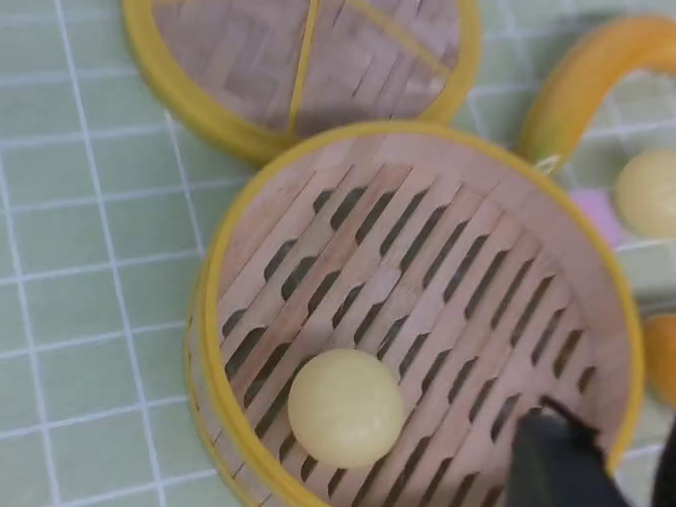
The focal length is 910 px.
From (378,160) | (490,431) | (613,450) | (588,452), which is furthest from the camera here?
(378,160)

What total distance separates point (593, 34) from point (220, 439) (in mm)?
358

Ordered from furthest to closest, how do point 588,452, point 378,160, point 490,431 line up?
point 378,160 → point 490,431 → point 588,452

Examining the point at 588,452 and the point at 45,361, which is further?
the point at 45,361

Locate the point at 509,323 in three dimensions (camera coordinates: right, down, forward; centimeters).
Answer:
(9.2, 3.8, 49.8)

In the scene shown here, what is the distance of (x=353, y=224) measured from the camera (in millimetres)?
497

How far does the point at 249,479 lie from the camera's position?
41.2 centimetres

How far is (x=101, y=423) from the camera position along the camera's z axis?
1.452 feet

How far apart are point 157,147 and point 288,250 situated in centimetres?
10.1

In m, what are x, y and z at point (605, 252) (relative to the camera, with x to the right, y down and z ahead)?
(0.138, 0.000, 0.485)

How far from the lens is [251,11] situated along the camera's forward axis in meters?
0.526

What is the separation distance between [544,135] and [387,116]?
0.097 meters

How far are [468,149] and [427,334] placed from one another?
102mm

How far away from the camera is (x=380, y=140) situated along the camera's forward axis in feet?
1.601

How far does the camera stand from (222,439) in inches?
16.44

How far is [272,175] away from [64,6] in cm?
18.7

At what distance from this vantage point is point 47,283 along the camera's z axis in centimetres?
46.2

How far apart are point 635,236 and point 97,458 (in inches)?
13.88

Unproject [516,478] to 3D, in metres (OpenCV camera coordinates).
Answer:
(0.022, 0.027, 0.113)

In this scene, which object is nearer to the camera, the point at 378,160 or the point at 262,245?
the point at 262,245

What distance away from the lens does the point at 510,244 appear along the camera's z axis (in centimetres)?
51.8

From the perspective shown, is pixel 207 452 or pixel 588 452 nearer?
pixel 588 452

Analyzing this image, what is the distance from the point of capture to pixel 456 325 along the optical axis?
488mm
